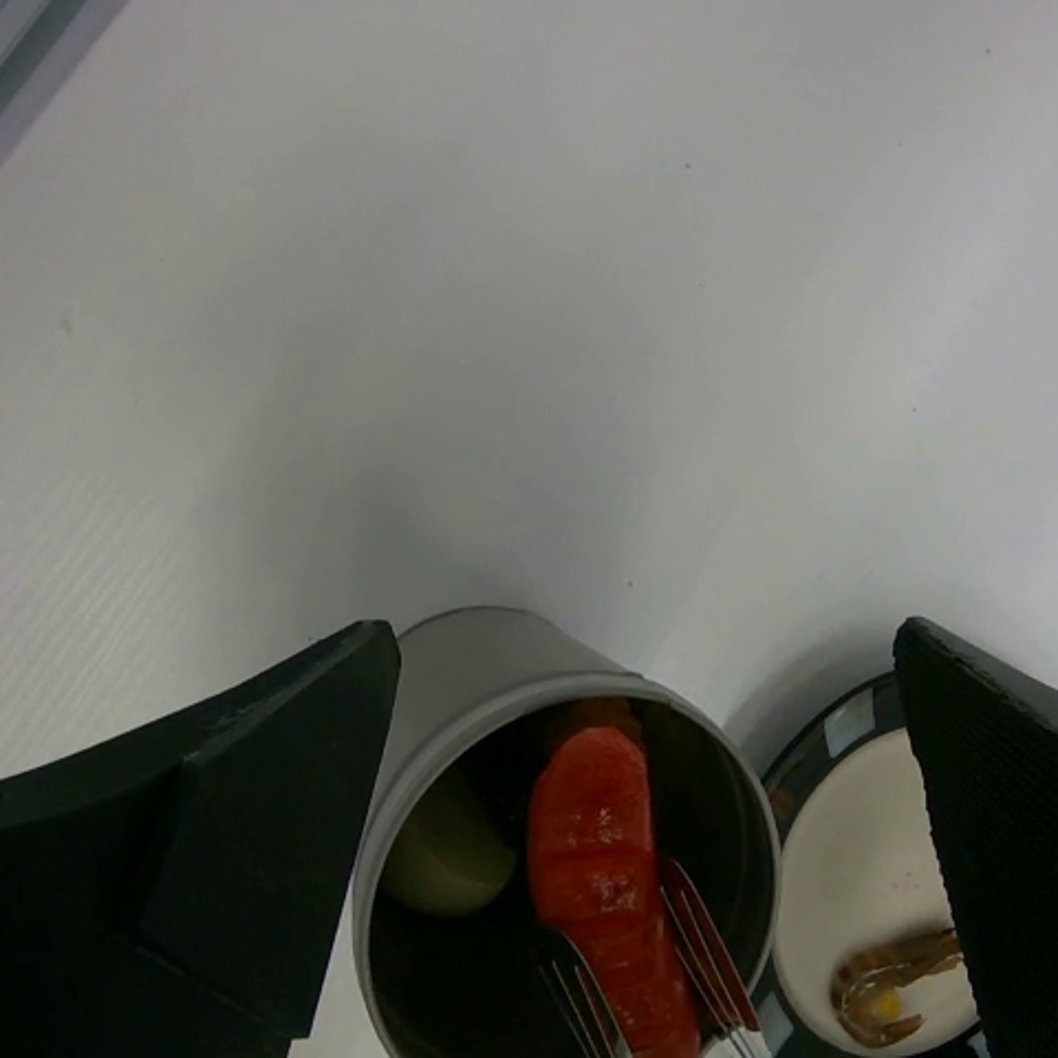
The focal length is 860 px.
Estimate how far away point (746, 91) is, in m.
0.373
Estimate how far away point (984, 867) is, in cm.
11.1
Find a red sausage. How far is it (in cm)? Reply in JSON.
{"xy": [600, 849], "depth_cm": 18.1}
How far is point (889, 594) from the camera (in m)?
0.406
